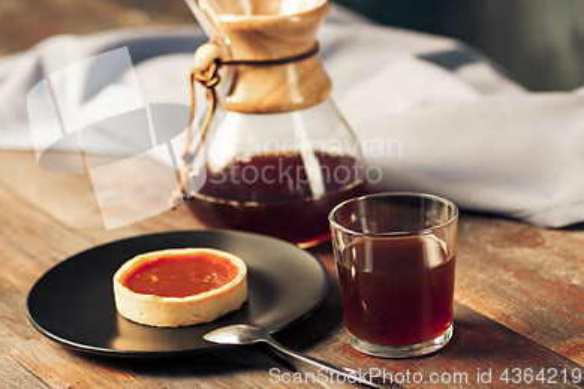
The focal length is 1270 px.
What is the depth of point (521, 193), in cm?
87.0
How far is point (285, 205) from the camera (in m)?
0.83
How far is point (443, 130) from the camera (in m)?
0.93
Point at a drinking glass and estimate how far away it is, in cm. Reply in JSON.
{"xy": [396, 271], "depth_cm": 70.1}
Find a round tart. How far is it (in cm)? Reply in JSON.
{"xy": [180, 286], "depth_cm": 75.8}
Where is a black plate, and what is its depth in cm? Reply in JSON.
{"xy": [114, 335], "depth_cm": 73.2}
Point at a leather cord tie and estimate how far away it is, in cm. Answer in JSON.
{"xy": [211, 99], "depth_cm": 85.4}
